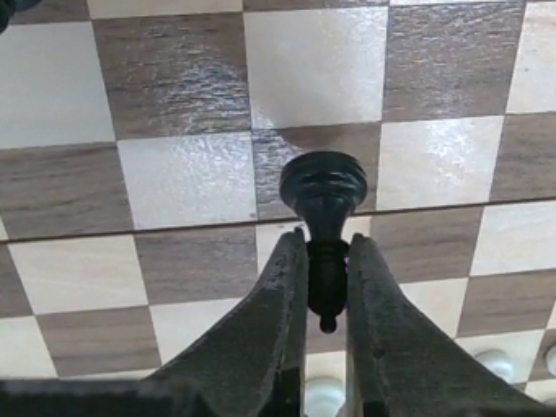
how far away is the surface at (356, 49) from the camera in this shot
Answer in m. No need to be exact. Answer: Approx. 0.15 metres.
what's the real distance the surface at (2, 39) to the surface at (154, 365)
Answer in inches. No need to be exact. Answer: Approx. 4 inches.
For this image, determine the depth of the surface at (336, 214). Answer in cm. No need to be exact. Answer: Approx. 15 centimetres.
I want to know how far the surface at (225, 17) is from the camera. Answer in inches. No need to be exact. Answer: Approx. 6 inches.
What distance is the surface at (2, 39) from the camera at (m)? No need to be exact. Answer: Approx. 0.14 metres.
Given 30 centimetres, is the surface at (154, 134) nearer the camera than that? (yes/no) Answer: Yes.
